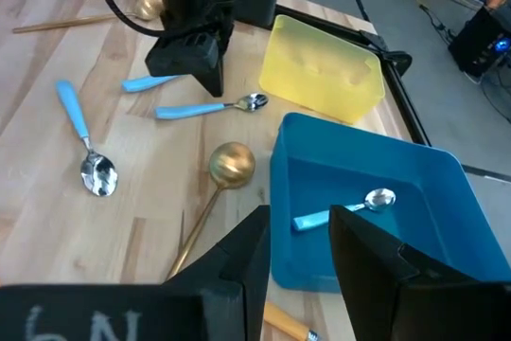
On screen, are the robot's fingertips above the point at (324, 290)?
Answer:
yes
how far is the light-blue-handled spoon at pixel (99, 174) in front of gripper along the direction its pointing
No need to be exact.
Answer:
18 cm
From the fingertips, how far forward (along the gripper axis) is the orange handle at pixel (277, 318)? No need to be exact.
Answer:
11 cm
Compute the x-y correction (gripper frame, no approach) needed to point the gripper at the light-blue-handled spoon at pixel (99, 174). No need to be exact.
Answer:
18 cm left / 6 cm down
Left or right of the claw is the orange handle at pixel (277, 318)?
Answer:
left
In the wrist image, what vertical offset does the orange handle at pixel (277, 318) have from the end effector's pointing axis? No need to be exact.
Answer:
16 cm down
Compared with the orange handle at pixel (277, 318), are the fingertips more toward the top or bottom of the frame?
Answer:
top
